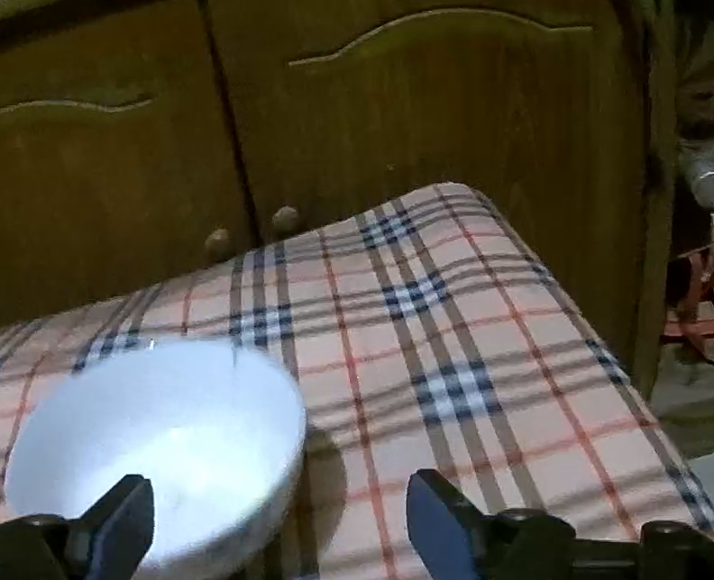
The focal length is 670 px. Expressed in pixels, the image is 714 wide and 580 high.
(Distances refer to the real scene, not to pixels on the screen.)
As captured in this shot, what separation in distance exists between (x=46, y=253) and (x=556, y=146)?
18.36 inches

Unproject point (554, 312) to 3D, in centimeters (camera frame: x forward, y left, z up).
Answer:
(38.1, -11.6, -1.2)

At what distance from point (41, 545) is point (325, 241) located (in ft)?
1.47

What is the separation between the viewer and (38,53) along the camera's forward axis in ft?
1.57

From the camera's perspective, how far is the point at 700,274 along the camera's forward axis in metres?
0.82

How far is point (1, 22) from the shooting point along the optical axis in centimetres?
46.0

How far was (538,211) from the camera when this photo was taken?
59.7cm

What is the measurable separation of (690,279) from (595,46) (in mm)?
426

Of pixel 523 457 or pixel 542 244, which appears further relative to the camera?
pixel 542 244

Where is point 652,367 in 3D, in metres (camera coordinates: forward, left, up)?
(0.767, -0.365, -0.091)

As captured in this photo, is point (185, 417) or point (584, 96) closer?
point (185, 417)

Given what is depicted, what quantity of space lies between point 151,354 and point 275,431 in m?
0.08

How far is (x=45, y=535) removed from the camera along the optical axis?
0.275ft

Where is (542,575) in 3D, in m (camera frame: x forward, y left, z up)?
(0.076, -0.024, -0.035)

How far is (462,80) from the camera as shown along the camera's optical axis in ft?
1.75

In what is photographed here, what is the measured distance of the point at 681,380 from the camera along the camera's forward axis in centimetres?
82.5

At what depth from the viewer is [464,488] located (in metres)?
0.29

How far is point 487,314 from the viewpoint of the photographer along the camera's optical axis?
0.39 m

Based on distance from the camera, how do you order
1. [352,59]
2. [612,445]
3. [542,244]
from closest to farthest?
[612,445]
[352,59]
[542,244]

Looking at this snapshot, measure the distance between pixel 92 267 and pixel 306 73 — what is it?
257mm

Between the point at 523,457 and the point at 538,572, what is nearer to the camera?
the point at 538,572

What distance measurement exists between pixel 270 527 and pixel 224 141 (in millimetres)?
372

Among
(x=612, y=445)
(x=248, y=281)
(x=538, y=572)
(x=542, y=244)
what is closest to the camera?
(x=538, y=572)
